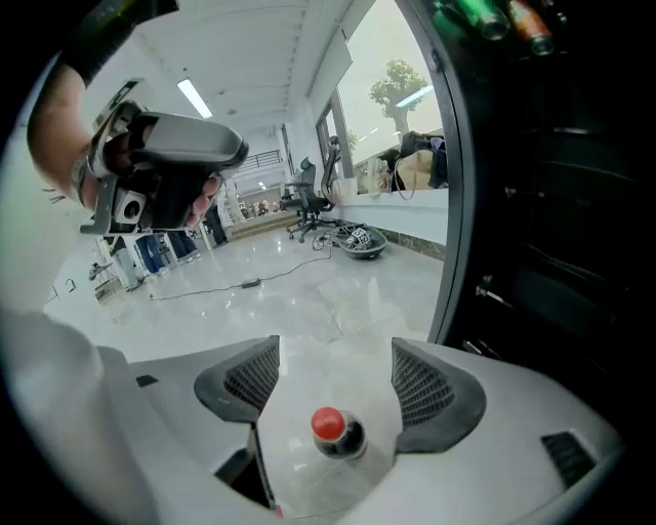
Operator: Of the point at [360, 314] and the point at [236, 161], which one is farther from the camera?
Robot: The point at [360, 314]
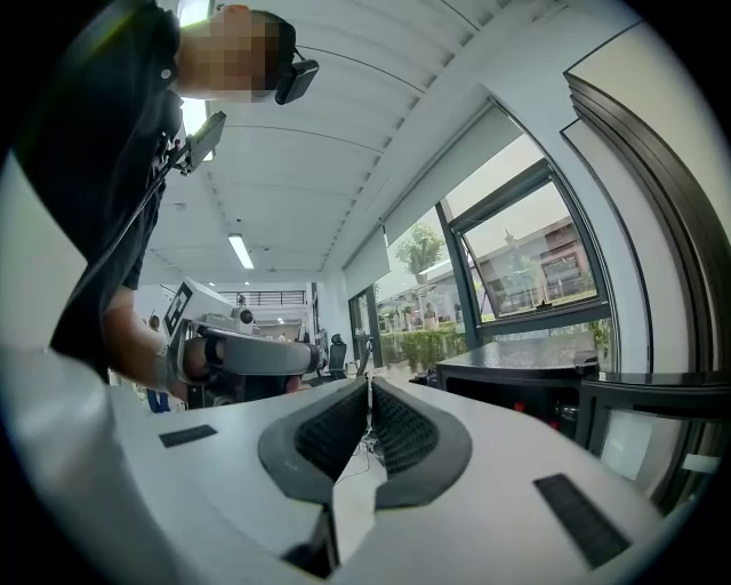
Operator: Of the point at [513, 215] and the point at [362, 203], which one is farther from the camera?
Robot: The point at [362, 203]
